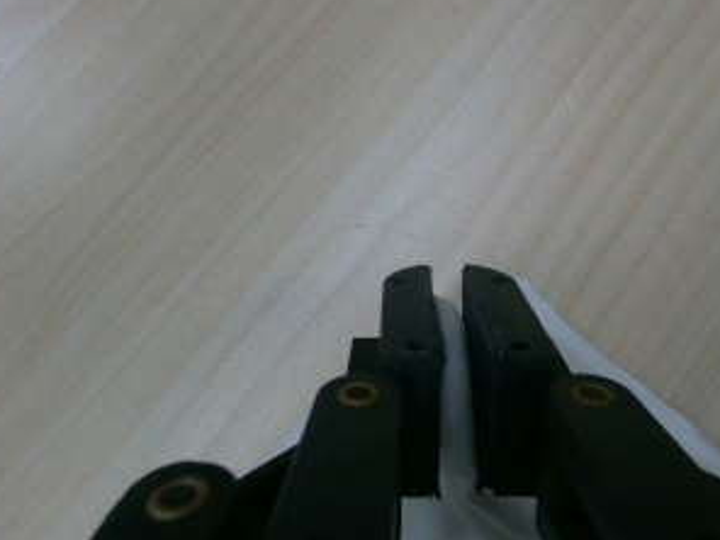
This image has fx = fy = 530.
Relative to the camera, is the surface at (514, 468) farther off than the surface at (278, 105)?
no
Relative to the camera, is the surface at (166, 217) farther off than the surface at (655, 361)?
yes
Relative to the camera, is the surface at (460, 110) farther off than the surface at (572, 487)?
yes
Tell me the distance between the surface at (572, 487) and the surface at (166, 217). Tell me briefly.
I'd say 12.6 cm.
